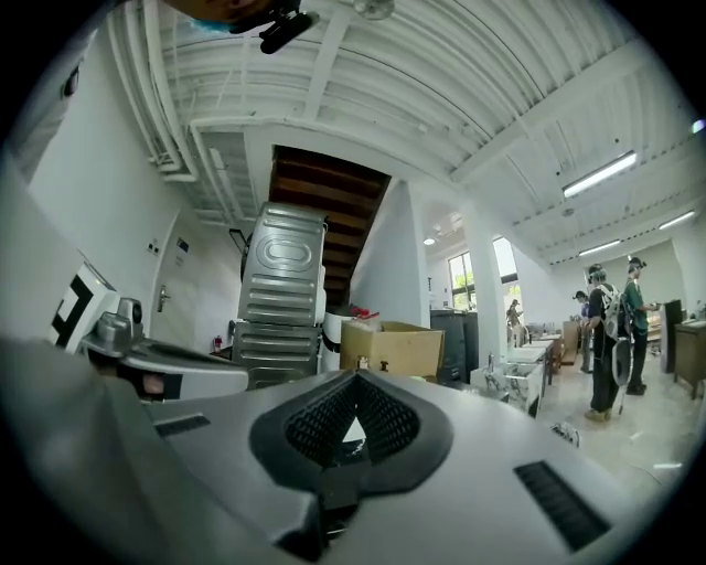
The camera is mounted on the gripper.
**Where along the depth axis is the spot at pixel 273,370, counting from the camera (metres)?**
0.86 m

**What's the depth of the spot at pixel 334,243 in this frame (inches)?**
85 in

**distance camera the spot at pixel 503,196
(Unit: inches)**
71 in

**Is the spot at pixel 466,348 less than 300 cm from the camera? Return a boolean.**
true

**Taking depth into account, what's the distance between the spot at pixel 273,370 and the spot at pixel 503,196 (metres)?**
3.32 m

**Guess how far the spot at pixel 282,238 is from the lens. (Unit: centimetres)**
104 cm

